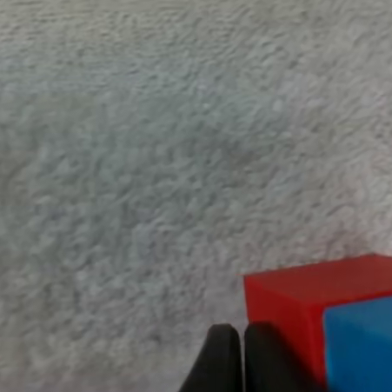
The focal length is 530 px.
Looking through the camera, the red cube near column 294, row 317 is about 8.3cm away.
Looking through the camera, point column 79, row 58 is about 12.3cm away.
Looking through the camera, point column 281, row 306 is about 9.1cm away.
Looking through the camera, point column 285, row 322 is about 8.7cm away.
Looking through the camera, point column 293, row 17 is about 12.9cm away.
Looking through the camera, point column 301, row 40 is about 12.9cm away.
